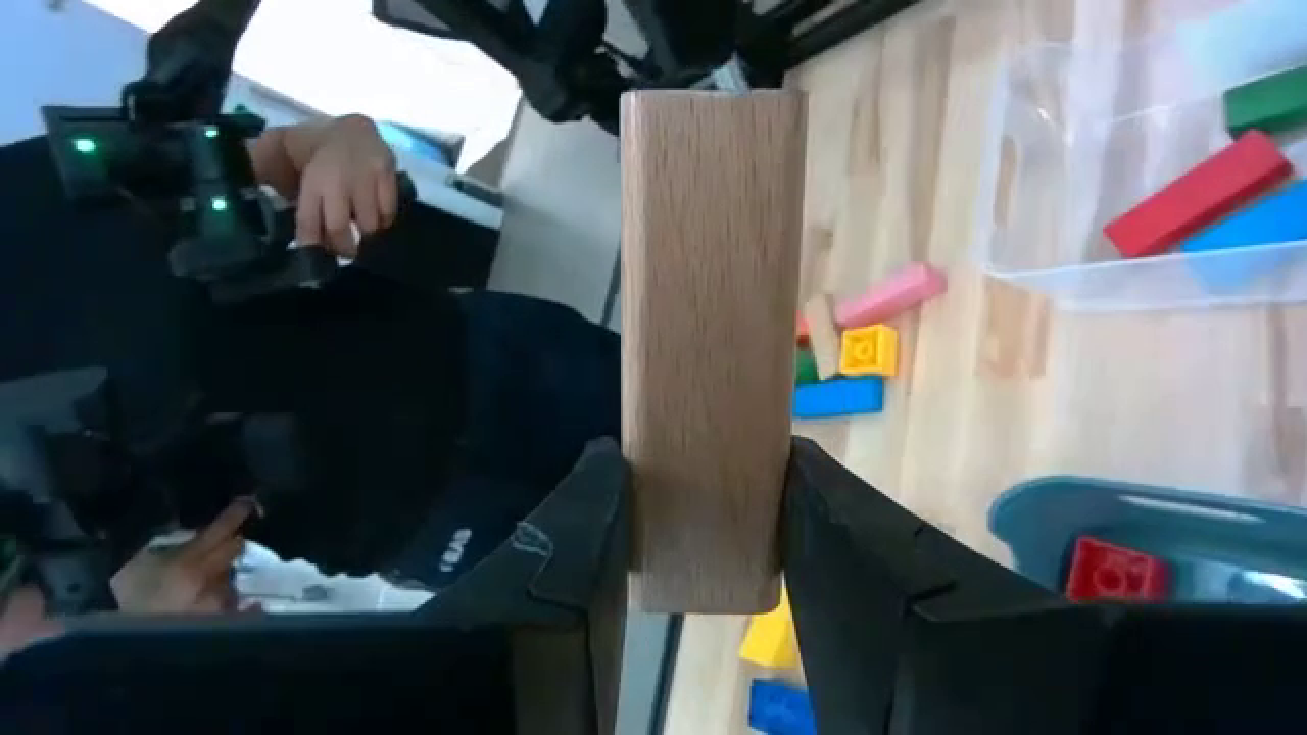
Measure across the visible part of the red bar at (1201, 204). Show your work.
Real size ≈ 2.7 cm
Edge pixels: (1183, 176), (1213, 221)
Size in the image = sqrt((1213 - 1183)^2 + (221 - 176)^2) = 54 px
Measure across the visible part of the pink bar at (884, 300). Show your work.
Real size ≈ 7.9 cm
Edge pixels: (838, 326), (939, 271)
Size in the image = sqrt((939 - 838)^2 + (326 - 271)^2) = 115 px
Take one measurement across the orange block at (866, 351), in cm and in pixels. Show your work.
Real size ≈ 3.8 cm
Edge pixels: (842, 351), (897, 351)
Size in the image = 897 - 842 = 55 px
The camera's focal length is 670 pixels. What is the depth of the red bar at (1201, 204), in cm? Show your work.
Distance from the camera = focal length * real size / size in the image = 670 * 2.7 / 54 = 33.5 cm
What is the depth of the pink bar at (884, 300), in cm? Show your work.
Distance from the camera = focal length * real size / size in the image = 670 * 7.9 / 115 = 46.0 cm
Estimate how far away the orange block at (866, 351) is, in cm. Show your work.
Distance from the camera = focal length * real size / size in the image = 670 * 3.8 / 55 = 46.3 cm
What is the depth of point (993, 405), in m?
0.407
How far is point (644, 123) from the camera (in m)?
0.084
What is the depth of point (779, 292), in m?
0.089
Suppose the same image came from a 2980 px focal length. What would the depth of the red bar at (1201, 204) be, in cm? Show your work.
Distance from the camera = focal length * real size / size in the image = 2980 * 2.7 / 54 = 149.0 cm
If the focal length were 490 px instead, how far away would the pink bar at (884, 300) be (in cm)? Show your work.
Distance from the camera = focal length * real size / size in the image = 490 * 7.9 / 115 = 33.7 cm
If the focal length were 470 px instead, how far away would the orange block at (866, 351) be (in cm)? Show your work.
Distance from the camera = focal length * real size / size in the image = 470 * 3.8 / 55 = 32.5 cm
